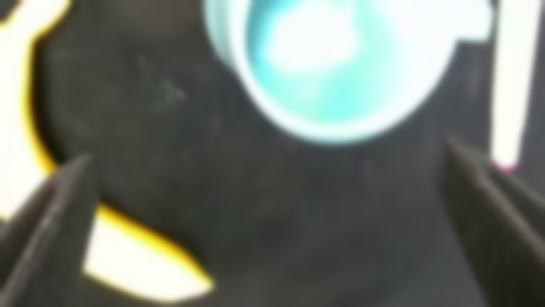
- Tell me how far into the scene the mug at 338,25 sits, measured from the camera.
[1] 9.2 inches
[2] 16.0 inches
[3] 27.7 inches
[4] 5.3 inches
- [1] 9.2 inches
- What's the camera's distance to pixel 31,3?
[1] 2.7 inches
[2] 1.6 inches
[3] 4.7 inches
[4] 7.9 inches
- [4] 7.9 inches
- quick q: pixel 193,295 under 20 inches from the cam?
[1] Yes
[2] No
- [1] Yes
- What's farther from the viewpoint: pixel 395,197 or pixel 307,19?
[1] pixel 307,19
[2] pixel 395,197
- [2] pixel 395,197
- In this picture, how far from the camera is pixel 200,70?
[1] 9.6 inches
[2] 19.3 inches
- [1] 9.6 inches
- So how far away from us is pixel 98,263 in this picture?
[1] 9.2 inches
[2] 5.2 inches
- [1] 9.2 inches
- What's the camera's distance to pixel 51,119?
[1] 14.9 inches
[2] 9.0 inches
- [2] 9.0 inches
